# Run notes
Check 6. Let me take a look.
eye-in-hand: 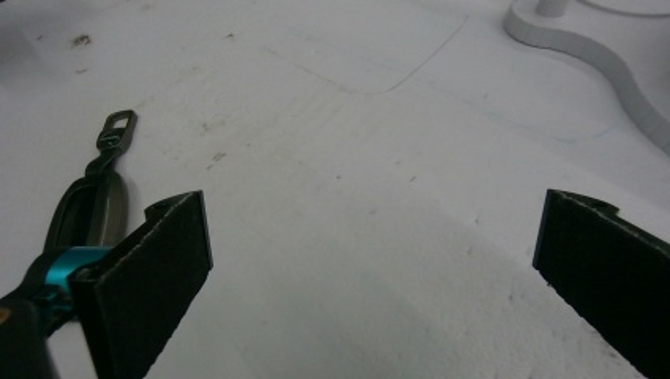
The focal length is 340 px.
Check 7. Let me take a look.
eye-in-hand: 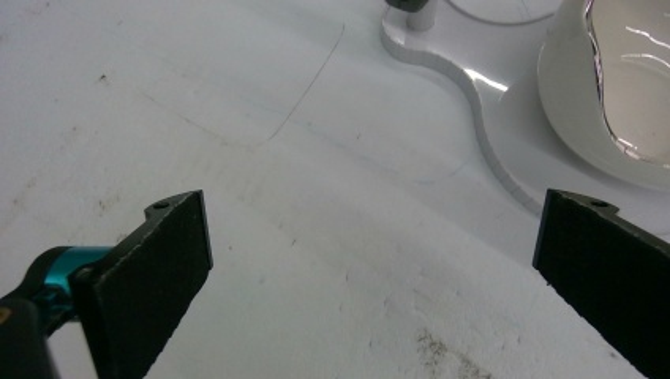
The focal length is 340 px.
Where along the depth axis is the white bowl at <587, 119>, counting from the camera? 16.9 cm
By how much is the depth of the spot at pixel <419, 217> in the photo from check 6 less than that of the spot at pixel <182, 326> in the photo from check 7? 3.4 cm
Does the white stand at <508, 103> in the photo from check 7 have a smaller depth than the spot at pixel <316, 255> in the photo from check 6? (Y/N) N
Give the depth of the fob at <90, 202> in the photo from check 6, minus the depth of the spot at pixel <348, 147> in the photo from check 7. -4.9 cm
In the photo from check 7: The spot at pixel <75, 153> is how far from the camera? 27.3 cm
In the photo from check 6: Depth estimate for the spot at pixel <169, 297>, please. 7.6 cm
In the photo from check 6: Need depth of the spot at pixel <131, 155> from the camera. 24.1 cm
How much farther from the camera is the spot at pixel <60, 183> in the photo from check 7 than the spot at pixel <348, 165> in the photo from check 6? 5.2 cm
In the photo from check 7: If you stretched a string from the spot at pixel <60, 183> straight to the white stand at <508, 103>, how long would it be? 33.8 cm
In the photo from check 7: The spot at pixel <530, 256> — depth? 21.3 cm
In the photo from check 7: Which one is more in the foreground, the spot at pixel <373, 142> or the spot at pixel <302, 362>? the spot at pixel <302, 362>
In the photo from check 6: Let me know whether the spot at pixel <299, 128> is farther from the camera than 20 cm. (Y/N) Y
